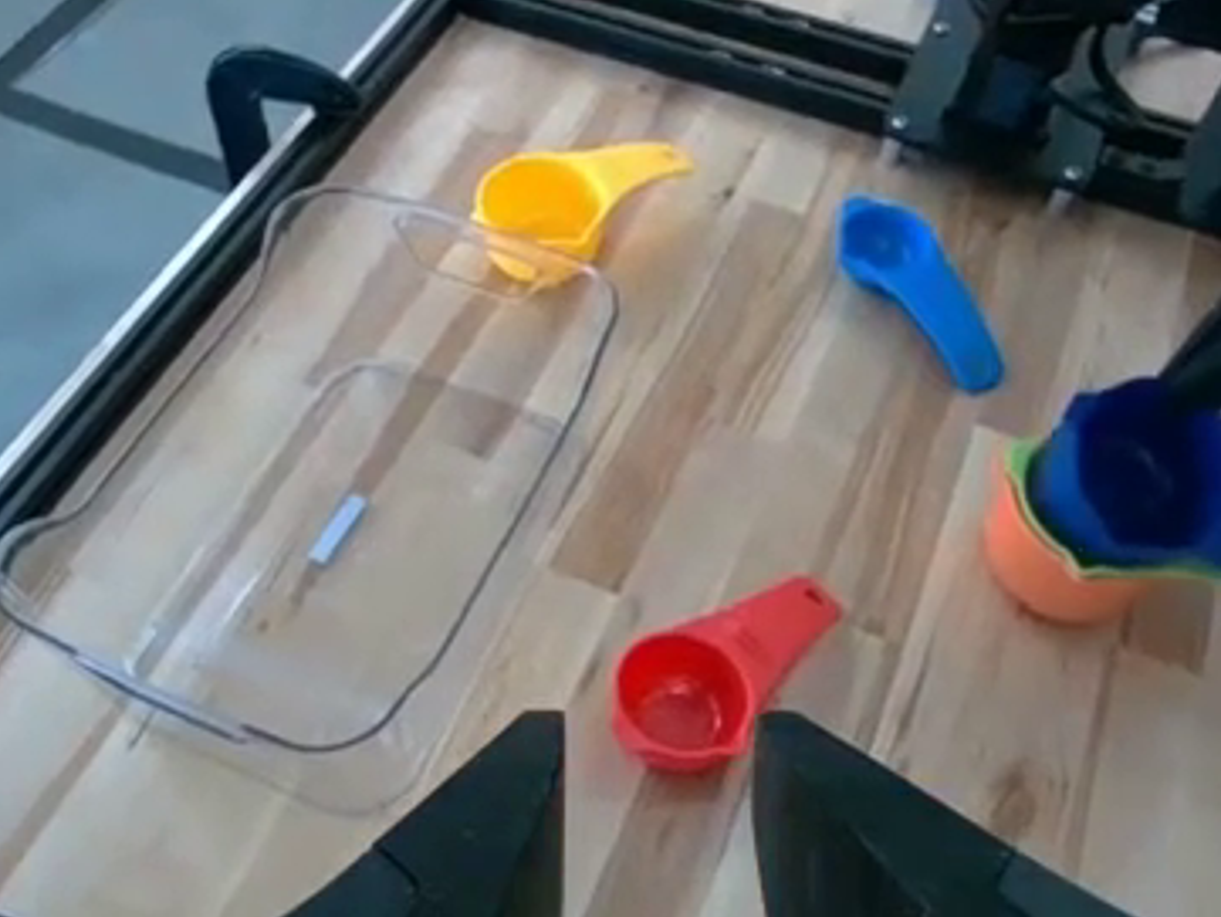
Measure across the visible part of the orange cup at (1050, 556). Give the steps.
Actual size: about 8.3 cm
Endpoints: (994, 491), (1107, 621)
Size in the image = sqrt((1107 - 994)^2 + (621 - 491)^2) = 172 px
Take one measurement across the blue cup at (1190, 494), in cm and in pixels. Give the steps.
Actual size: about 7.0 cm
Endpoints: (1171, 570), (1212, 410)
Size in the image = sqrt((1212 - 1171)^2 + (570 - 410)^2) = 165 px
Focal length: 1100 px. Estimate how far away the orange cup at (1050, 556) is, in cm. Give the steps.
Depth = focal length * actual size / size in the image = 1100 * 8.3 / 172 = 53.1 cm
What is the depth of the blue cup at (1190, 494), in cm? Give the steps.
Depth = focal length * actual size / size in the image = 1100 * 7.0 / 165 = 46.7 cm
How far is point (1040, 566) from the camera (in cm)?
50.0
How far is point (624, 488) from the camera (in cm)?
55.8
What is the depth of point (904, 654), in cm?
51.5
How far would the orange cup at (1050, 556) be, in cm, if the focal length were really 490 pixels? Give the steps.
Depth = focal length * actual size / size in the image = 490 * 8.3 / 172 = 23.6 cm
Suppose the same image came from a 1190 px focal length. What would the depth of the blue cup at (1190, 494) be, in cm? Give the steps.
Depth = focal length * actual size / size in the image = 1190 * 7.0 / 165 = 50.5 cm
